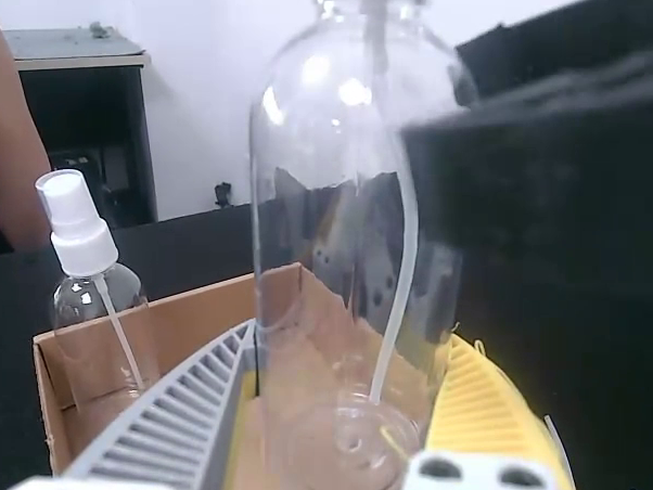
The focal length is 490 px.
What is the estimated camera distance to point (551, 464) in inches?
3.17

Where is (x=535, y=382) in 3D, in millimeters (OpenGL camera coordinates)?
(138, -91, -331)

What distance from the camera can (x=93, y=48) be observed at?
62.31 inches

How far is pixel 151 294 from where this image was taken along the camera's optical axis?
1.293ft

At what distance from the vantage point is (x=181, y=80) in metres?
1.670

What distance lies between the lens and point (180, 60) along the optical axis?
1648mm

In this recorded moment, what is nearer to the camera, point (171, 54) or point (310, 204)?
point (310, 204)

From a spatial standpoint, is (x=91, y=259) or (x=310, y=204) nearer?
(x=310, y=204)

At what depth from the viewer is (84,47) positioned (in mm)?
1588

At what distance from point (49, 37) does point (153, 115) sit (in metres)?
0.432

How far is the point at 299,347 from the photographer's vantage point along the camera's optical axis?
10.2 cm

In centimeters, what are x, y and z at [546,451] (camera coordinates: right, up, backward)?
(3.7, -3.5, -8.5)

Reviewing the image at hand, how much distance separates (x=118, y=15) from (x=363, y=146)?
6.328 ft

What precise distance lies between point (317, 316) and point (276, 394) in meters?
0.024

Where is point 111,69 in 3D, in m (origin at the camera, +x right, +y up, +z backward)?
(-0.685, 0.557, -1.565)

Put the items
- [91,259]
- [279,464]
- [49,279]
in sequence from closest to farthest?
[279,464] → [91,259] → [49,279]

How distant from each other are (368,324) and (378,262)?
0.013 metres

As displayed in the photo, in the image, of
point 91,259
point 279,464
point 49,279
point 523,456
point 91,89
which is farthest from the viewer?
point 91,89

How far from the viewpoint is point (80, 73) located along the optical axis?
1.534 meters

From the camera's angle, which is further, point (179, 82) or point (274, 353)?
point (179, 82)

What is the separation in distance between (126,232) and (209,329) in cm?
22.5

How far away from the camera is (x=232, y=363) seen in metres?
0.111

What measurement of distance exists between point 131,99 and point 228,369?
1713 millimetres
